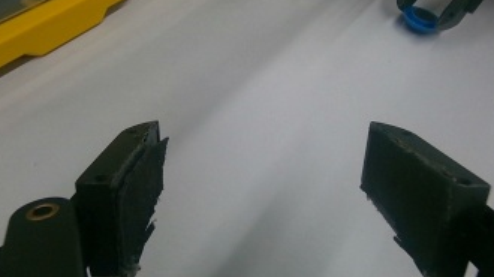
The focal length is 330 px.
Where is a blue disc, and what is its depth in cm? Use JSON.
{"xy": [421, 20], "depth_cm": 24.9}
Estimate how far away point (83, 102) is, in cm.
20.2
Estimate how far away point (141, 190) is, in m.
0.080
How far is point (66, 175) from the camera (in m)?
0.174
